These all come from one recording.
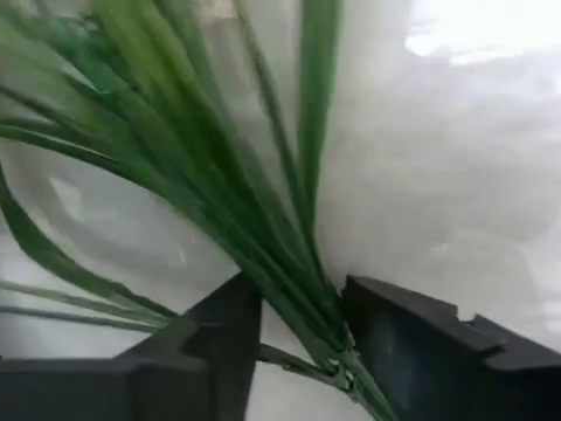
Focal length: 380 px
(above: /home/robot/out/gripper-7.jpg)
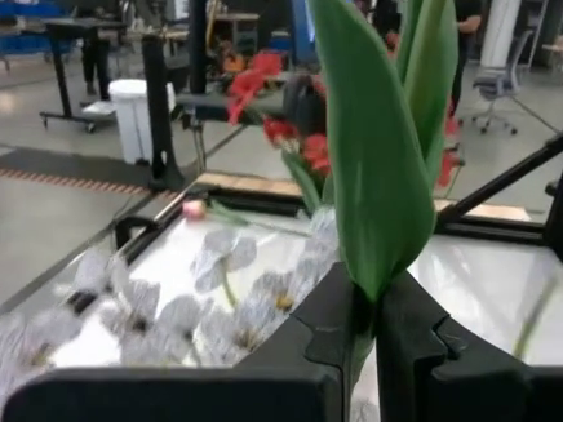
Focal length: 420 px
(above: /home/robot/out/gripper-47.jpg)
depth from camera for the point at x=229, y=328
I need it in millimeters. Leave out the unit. 570
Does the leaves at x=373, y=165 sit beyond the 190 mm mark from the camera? no
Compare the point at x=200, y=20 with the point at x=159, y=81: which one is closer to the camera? point at x=200, y=20
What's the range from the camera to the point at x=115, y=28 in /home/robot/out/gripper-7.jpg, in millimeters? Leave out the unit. 92
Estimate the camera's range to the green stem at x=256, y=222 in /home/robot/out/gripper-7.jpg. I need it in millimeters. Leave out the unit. 108
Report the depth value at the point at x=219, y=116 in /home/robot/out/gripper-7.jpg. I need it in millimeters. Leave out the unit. 98
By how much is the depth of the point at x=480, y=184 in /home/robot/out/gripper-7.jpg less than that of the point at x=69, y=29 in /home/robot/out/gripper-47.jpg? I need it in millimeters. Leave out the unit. 4045
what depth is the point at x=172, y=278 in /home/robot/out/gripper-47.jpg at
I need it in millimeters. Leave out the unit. 670
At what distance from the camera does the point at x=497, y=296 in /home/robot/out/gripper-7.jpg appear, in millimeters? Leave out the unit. 108
